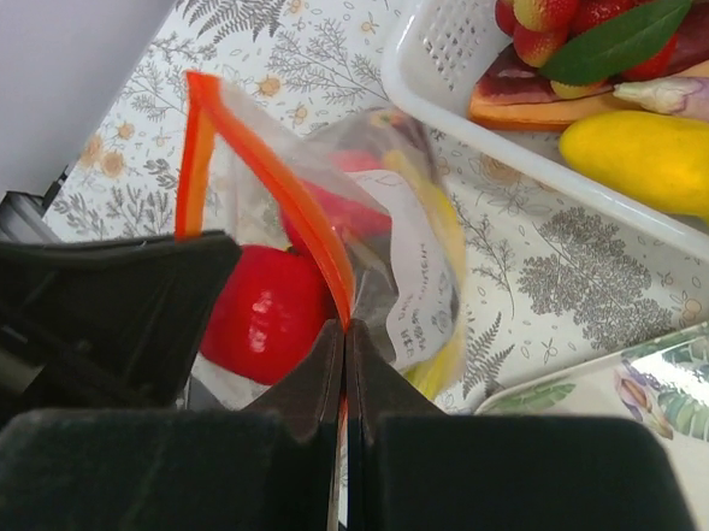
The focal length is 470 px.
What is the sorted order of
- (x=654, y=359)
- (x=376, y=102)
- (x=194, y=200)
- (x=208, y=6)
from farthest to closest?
1. (x=208, y=6)
2. (x=376, y=102)
3. (x=654, y=359)
4. (x=194, y=200)

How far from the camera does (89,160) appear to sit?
519 millimetres

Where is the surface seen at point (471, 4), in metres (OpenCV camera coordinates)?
(0.087, -0.195, 0.353)

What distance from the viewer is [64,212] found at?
1.722ft

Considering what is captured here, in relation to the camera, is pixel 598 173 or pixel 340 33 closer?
pixel 598 173

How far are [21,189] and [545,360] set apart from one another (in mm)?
593

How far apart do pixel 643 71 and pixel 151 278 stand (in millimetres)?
326

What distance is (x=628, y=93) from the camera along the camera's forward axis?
314 millimetres

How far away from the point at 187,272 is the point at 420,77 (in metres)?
0.236

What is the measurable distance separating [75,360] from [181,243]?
0.059 metres

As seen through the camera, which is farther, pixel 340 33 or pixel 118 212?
pixel 118 212

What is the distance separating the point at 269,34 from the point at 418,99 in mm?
230

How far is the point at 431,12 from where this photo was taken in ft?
1.050

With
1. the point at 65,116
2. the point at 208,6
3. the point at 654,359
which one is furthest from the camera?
the point at 65,116

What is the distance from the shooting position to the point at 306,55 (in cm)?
45.0

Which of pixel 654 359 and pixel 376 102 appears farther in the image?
pixel 376 102

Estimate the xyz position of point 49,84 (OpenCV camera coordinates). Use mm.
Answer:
(-321, -190, 491)

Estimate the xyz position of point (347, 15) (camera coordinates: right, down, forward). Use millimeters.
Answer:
(-7, -233, 441)

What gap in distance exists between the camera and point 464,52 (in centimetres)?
37.7

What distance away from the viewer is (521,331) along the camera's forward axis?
0.383 meters

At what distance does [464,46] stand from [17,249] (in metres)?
0.345

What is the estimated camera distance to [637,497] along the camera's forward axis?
1.19 inches

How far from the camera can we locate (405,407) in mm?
81
